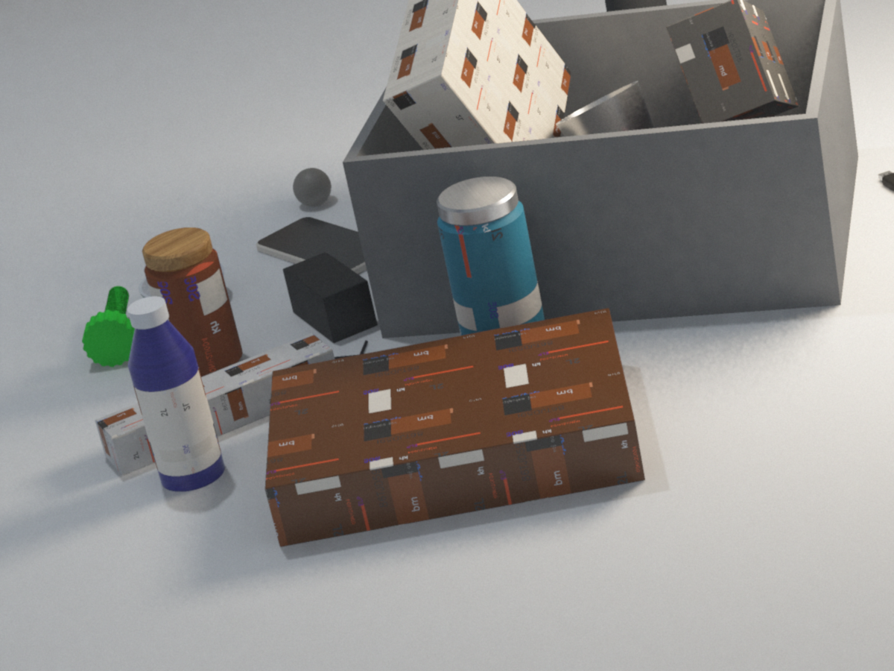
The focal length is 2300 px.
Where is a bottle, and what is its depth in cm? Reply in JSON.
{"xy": [172, 400], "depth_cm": 181.0}
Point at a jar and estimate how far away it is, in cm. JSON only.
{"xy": [194, 294], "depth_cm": 197.5}
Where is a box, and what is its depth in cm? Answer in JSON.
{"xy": [449, 428], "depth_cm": 174.8}
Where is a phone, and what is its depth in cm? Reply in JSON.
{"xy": [314, 243], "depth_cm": 221.4}
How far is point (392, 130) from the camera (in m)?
2.063
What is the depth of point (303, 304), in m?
2.067
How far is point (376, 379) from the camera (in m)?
1.842
